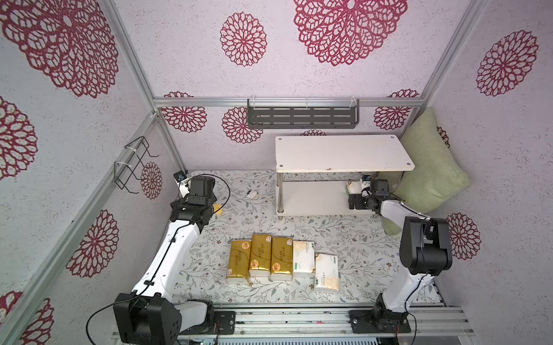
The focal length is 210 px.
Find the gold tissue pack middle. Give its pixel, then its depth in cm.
(261, 245), 86.5 cm
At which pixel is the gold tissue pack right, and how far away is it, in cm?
(281, 264), 81.7 cm
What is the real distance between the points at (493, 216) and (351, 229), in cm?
47.4
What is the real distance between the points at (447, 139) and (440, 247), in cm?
56.3
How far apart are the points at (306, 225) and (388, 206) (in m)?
0.408
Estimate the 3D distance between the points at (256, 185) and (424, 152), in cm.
77.2
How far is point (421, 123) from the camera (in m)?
0.895
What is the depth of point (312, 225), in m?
1.015
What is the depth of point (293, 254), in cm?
86.8
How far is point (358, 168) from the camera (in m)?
0.766
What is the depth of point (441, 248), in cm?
50.7
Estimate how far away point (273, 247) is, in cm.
87.4
